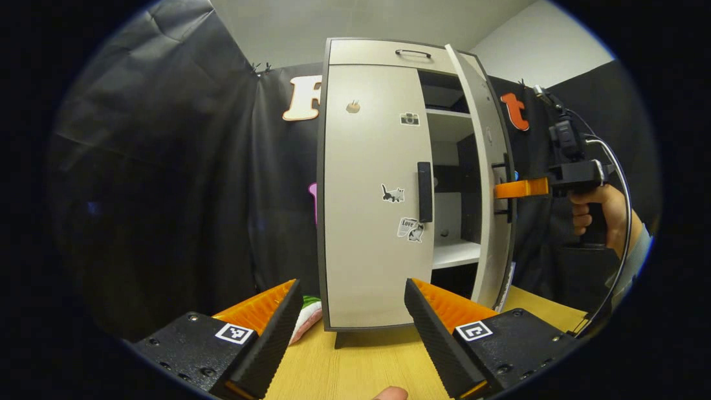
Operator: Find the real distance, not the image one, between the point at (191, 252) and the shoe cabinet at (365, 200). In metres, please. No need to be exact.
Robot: 0.57
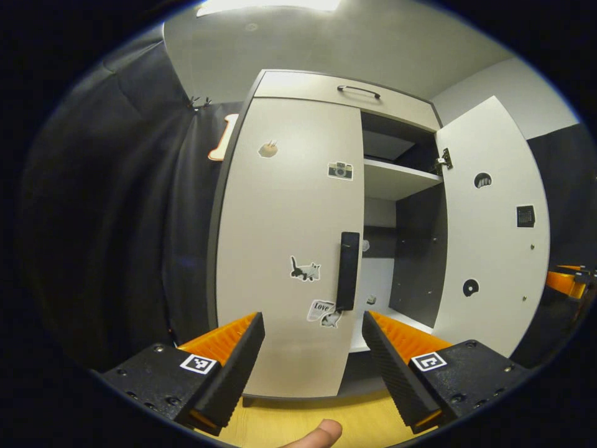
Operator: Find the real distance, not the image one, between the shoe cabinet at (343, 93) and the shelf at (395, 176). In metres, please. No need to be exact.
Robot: 0.26
